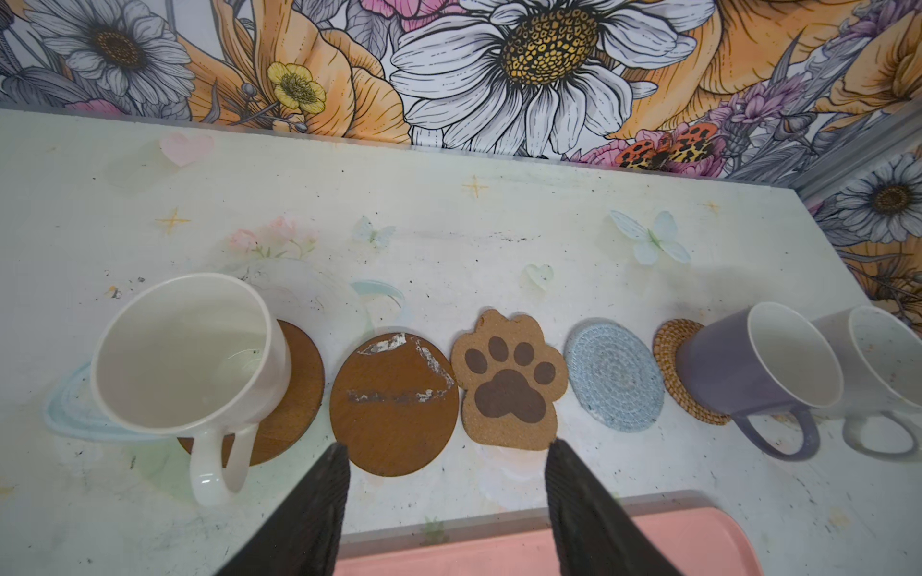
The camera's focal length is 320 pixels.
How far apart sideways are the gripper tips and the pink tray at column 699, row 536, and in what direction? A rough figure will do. 22 centimetres to the right
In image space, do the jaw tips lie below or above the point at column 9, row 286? below
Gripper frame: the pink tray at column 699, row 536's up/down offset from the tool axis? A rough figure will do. 23 centimetres down
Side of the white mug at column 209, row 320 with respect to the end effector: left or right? left
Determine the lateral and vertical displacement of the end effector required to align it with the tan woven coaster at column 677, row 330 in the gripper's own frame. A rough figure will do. 26 centimetres to the right; 13 centimetres down
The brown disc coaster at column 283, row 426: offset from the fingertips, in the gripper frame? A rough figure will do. 13 centimetres to the left; 12 centimetres down; 11 centimetres forward
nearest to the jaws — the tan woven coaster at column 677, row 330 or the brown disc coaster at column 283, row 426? the brown disc coaster
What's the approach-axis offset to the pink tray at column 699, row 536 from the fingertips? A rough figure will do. 9 centimetres
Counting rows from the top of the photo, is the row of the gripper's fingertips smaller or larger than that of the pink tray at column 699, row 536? smaller
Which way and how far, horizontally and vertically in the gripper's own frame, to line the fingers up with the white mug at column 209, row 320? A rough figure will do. 16 centimetres to the left; 4 centimetres down
